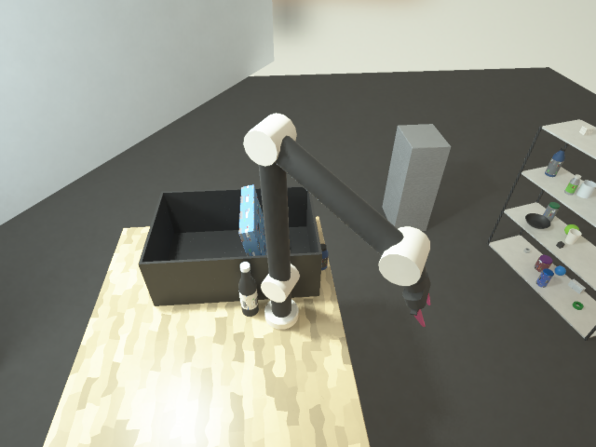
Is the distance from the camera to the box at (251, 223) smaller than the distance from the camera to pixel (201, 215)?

yes

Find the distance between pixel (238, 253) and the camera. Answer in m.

1.58

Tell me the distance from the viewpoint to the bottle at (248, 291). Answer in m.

1.26

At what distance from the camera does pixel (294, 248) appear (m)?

1.61

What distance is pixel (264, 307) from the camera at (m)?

1.38

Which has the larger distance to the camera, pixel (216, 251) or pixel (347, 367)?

pixel (216, 251)

